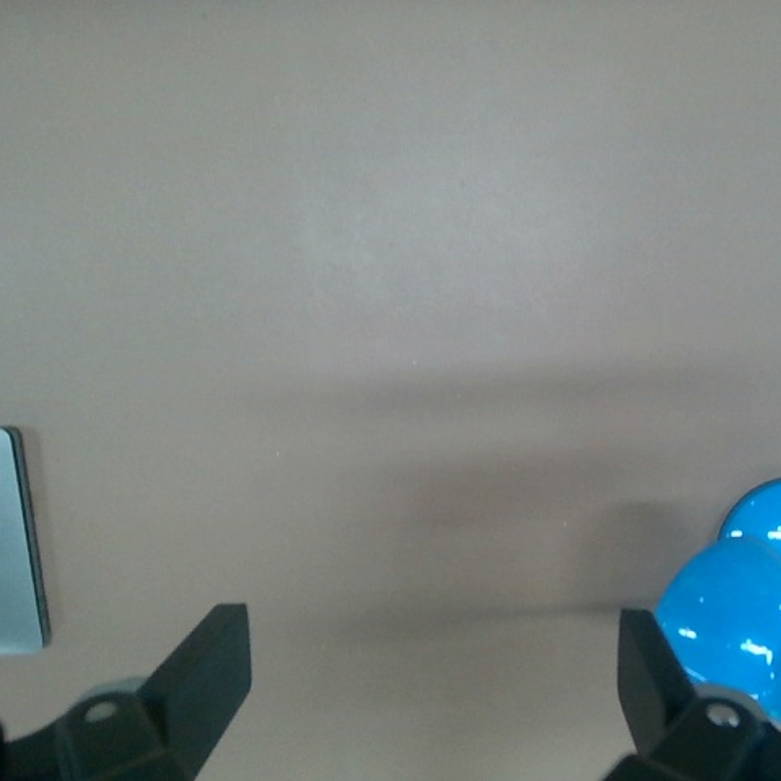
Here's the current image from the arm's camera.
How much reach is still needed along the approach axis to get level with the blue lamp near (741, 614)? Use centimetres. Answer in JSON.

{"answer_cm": 17.6}

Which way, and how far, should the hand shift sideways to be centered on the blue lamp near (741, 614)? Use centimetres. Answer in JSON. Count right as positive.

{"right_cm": 15.7}

